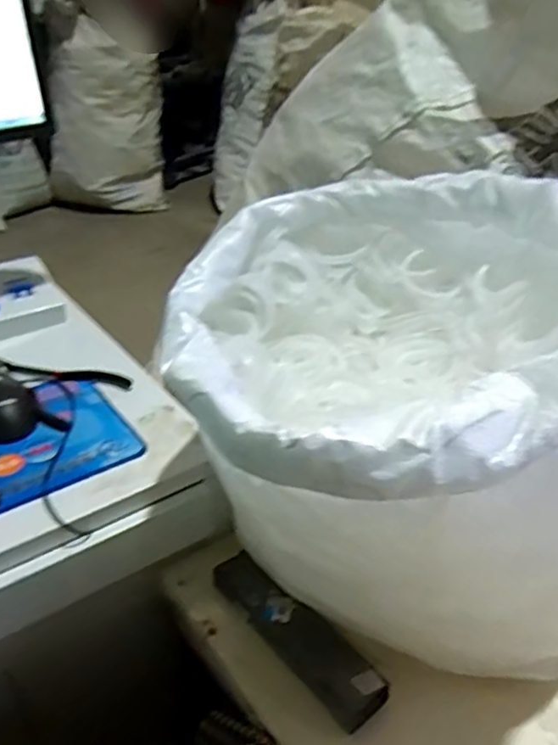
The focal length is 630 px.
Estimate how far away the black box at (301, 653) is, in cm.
59.5
